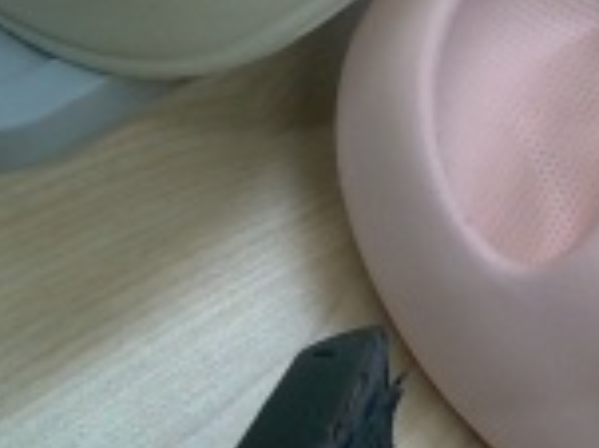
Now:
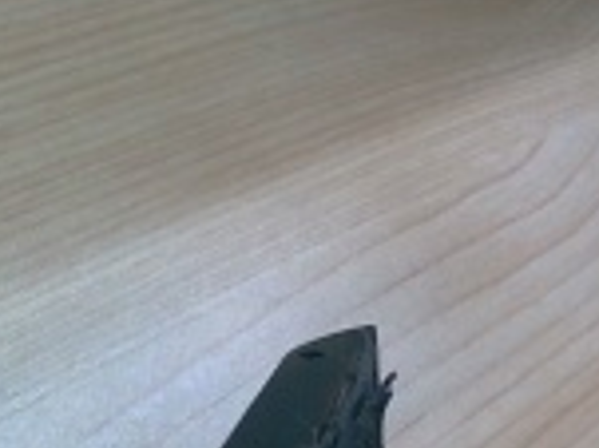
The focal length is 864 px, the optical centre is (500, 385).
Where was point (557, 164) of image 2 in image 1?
hidden
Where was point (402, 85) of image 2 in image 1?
[163, 267]
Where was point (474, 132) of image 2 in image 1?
[253, 309]
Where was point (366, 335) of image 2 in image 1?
on the gripper
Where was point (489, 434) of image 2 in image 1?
out of view
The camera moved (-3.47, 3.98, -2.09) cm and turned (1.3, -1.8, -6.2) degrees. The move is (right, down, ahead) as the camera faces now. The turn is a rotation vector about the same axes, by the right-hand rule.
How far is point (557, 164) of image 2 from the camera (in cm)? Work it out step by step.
In image 1: hidden, so can't triangulate
Depth by eye ≈ 19.4 cm
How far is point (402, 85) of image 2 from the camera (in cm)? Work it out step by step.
In image 1: (163, 267)
Lens distortion: small
With the camera's turn undone = (163, 267) rotated by (-1.3, 1.8, 6.2) degrees = (208, 254)
Parallax in x = 208 - 402 = -194 px
Pixels from centre = 208 - 500 = -292 px
Depth = (focal length × move right - pixels from centre × move ahead) / parallax = (864 × (-3.47) - (-292) × (-2.09)) / (-194) = (-2998.08 - 610.28) / (-194) = -3608.36 / (-194) = 18.6 cm
